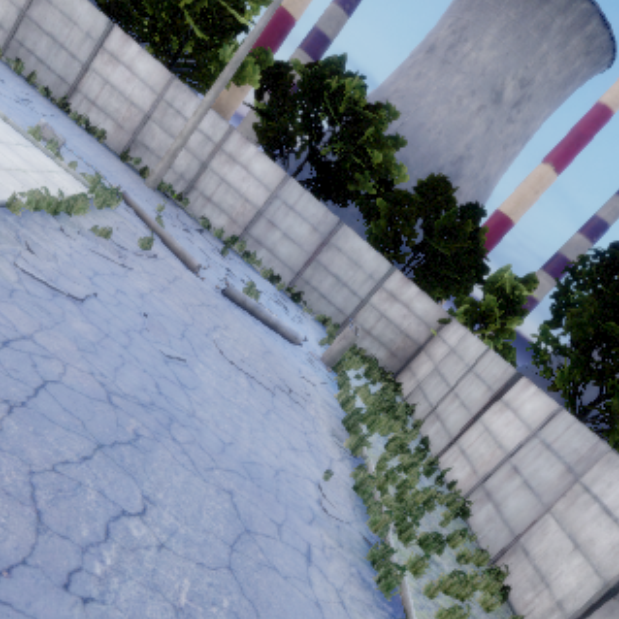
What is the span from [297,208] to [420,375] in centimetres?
859

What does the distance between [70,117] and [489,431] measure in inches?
765

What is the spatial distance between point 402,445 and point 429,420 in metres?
5.07

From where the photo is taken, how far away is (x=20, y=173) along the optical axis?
1373 centimetres

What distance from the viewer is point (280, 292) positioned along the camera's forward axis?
26.4m

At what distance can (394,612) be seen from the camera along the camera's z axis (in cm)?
852

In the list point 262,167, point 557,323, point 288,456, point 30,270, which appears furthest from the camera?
point 262,167

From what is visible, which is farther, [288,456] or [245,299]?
[245,299]

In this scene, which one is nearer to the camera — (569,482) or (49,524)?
(49,524)

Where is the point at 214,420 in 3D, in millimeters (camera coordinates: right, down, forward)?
(-1552, 1834, 9784)

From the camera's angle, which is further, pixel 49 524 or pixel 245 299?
pixel 245 299

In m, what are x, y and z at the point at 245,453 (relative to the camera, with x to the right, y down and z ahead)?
(-1.03, 2.32, 9.55)

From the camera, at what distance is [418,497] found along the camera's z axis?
13.9 meters

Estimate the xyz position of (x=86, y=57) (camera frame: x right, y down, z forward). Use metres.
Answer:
(-8.78, -9.52, 25.36)

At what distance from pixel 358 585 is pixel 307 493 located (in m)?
1.90

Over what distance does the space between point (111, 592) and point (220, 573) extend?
1.62m

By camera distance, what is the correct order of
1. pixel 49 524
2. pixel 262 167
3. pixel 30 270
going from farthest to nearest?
pixel 262 167 > pixel 30 270 > pixel 49 524

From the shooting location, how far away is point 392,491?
1358cm

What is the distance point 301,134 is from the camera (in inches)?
1395

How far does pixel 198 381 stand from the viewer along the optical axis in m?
10.8

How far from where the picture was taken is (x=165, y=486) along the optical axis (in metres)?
7.02

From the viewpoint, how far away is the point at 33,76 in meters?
25.0

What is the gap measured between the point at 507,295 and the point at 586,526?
16.2m
